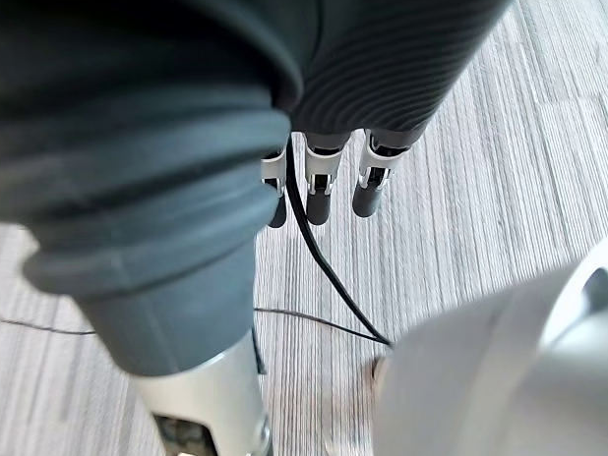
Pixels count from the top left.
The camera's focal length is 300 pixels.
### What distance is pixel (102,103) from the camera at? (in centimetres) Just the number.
4.1

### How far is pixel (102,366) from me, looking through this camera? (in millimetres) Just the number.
625

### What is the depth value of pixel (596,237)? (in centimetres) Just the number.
45.9

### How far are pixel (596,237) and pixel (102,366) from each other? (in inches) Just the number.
37.3

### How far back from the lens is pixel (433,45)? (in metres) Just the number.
0.069

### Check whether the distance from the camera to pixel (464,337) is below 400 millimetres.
yes

